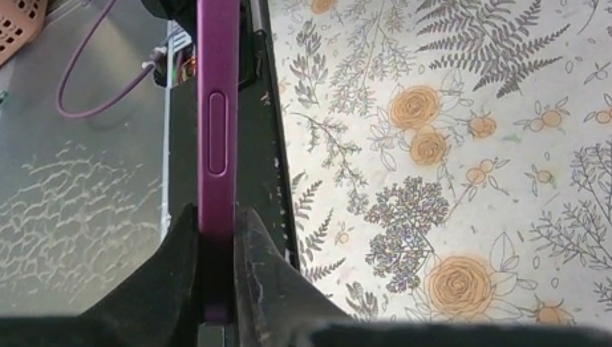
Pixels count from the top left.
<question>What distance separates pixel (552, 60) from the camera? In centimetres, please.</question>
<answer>42.5</answer>
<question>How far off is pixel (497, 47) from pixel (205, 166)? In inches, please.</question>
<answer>15.2</answer>
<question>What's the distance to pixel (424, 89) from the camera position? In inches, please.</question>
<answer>18.3</answer>
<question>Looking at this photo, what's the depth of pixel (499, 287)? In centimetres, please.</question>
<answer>36.9</answer>
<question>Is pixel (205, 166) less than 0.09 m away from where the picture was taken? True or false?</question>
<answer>false</answer>
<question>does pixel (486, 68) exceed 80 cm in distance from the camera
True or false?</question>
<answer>false</answer>
